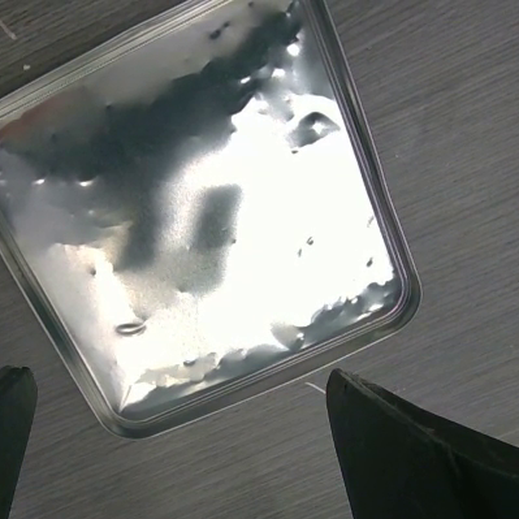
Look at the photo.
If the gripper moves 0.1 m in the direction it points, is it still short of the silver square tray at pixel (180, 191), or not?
yes

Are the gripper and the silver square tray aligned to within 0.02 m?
no

